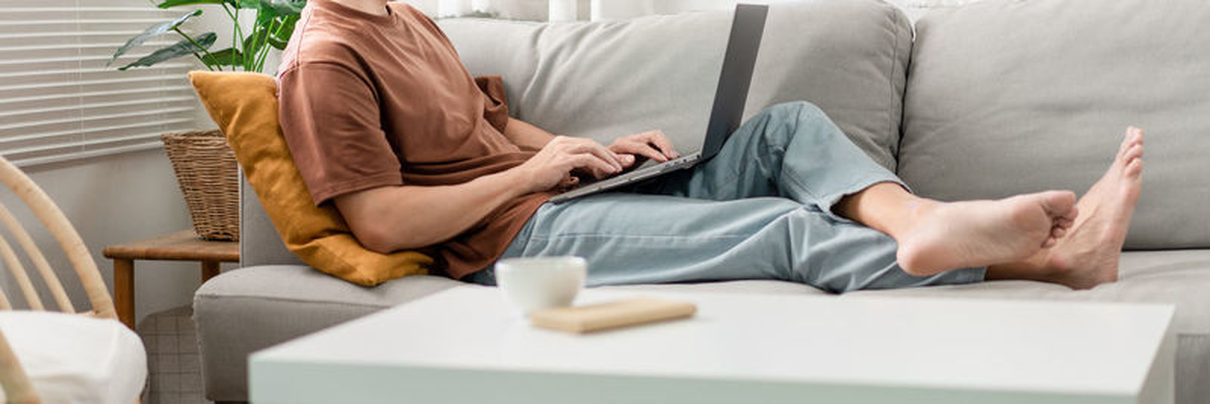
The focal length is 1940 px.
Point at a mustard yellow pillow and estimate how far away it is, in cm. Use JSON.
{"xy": [286, 183], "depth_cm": 285.8}
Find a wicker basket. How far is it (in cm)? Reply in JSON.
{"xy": [206, 182], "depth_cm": 359.3}
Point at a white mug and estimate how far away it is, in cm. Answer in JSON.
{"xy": [540, 282], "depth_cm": 208.4}
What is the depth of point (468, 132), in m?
3.09
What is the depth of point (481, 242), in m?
2.91
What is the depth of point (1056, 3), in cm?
314.8
